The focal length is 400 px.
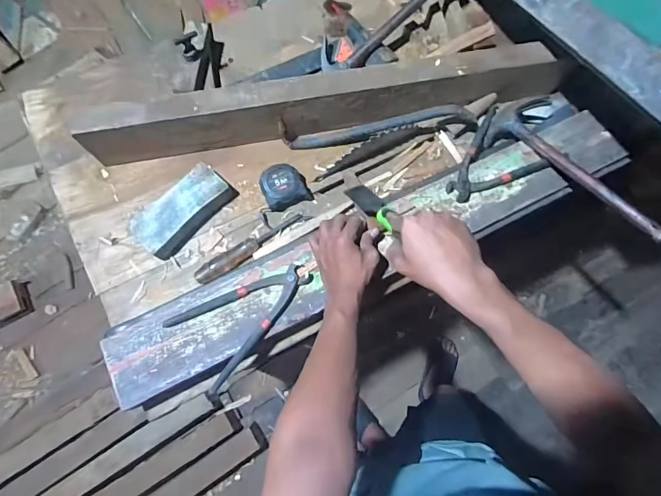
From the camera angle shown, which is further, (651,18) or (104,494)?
(104,494)

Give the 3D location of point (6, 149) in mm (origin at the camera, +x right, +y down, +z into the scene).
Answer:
(-1356, -411, 1660)

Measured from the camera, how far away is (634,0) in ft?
1.870

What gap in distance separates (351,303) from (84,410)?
1242 millimetres

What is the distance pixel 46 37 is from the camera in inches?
67.67

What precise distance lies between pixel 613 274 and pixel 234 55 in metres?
1.541

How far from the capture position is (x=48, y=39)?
5.647ft

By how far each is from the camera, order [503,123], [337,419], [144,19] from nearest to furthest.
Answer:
[337,419]
[503,123]
[144,19]

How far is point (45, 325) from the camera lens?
1.477 metres

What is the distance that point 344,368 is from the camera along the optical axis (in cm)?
43.2

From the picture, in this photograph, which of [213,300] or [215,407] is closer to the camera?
[213,300]

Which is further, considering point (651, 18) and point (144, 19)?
point (144, 19)

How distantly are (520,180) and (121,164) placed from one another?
67.7 centimetres

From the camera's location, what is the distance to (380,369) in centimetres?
141.4

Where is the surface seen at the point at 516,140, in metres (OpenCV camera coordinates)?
(0.332, -0.192, 0.707)

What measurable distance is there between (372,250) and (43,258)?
1526 millimetres

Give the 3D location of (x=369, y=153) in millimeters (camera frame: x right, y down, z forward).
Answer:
(67, -163, 685)

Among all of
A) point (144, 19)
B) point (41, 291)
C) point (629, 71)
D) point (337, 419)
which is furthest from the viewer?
point (144, 19)

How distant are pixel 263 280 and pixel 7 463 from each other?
4.340 ft

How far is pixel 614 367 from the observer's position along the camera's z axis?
1.407 m

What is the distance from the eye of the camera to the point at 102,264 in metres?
0.661

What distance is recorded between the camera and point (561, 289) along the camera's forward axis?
56.70 inches

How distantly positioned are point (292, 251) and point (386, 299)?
0.898 meters
